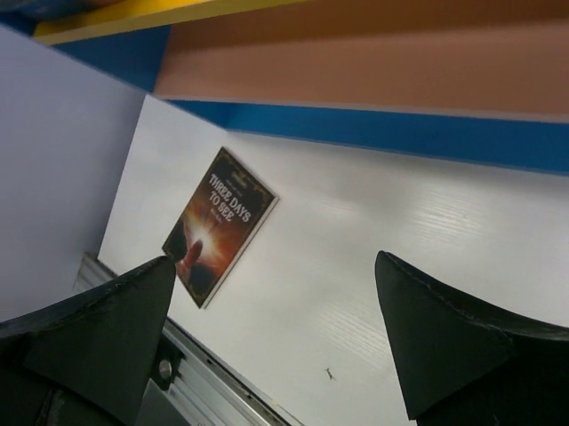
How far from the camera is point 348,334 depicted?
0.39 meters

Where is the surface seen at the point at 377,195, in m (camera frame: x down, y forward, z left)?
(-0.022, 0.396, -0.103)

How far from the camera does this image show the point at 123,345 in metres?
0.10

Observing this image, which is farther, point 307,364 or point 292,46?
point 307,364

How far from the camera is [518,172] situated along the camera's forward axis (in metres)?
0.32

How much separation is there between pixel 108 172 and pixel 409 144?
2.098ft

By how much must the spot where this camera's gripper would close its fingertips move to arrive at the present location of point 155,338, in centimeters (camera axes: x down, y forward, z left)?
(2.6, -2.2, 4.2)

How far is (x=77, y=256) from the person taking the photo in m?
0.76

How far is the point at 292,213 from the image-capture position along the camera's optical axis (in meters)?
0.46

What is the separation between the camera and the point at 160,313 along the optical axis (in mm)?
131

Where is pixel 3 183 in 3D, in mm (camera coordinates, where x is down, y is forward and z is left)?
(-58, 621, 507)

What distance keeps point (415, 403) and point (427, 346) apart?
0.02m

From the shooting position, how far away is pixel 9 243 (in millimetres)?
658

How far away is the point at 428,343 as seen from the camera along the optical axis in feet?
0.31

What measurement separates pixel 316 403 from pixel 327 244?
183 mm

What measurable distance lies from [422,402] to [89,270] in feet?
2.59

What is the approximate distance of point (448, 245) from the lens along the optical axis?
1.127ft

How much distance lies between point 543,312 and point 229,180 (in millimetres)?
405

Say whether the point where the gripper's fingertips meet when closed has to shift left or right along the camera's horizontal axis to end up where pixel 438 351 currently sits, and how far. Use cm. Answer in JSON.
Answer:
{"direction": "right", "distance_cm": 4.3}

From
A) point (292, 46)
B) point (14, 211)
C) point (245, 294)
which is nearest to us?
point (292, 46)

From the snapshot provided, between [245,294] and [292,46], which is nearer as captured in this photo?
[292,46]

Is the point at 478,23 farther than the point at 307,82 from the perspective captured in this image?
No

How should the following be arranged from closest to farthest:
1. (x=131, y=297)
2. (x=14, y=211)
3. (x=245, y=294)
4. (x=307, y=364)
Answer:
(x=131, y=297) < (x=307, y=364) < (x=245, y=294) < (x=14, y=211)

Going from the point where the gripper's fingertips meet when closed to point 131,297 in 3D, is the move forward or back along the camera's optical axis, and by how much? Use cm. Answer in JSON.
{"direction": "back", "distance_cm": 4.2}

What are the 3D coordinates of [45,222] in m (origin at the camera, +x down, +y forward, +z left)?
(0.014, 0.693, 0.479)

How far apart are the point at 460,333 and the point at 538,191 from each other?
29.9 centimetres

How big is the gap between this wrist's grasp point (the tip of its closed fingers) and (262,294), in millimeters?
333
